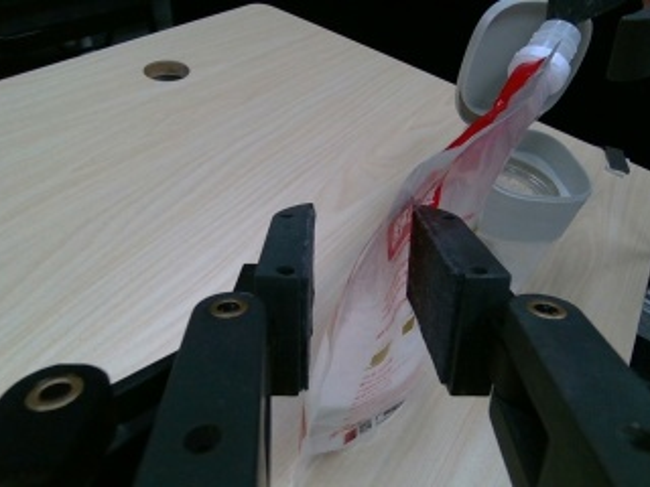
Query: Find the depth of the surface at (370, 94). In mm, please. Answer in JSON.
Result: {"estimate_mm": 519}
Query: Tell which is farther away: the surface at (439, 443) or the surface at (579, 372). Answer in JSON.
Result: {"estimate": "surface at (439, 443)"}
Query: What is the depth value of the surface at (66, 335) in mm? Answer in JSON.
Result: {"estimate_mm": 268}
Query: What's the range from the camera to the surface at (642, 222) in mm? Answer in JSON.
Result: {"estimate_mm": 421}
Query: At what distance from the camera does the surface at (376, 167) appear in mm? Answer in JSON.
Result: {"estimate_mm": 424}
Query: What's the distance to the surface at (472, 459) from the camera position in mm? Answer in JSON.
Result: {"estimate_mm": 248}
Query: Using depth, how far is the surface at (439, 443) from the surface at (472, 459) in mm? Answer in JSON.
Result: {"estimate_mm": 20}
